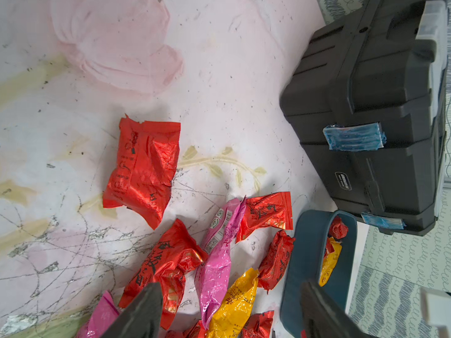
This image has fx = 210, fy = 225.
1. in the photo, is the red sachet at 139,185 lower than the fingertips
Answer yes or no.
No
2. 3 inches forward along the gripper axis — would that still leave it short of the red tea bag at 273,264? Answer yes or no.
Yes
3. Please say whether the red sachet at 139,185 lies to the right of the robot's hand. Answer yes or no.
No
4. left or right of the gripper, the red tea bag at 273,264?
Right
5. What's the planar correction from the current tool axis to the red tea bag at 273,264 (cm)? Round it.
Right: 6 centimetres and down: 17 centimetres
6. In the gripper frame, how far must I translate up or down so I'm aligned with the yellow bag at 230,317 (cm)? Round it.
Down: 19 centimetres
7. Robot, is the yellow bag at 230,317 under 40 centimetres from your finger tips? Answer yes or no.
Yes
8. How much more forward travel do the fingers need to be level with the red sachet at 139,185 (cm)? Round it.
9 centimetres
